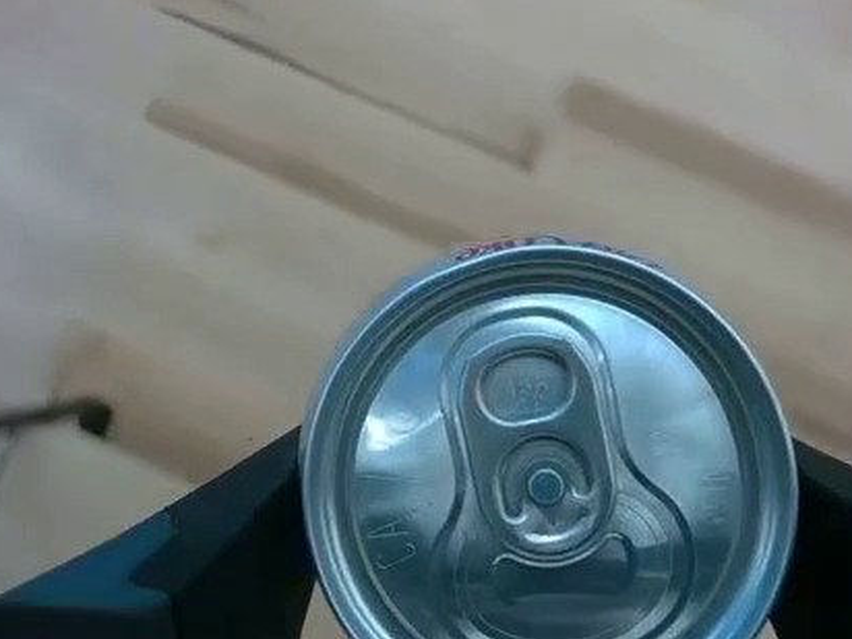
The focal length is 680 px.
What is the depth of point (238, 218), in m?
0.282
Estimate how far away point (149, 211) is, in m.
0.284
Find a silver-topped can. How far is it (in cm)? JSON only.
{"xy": [551, 470], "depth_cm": 8.4}
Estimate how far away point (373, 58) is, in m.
0.278
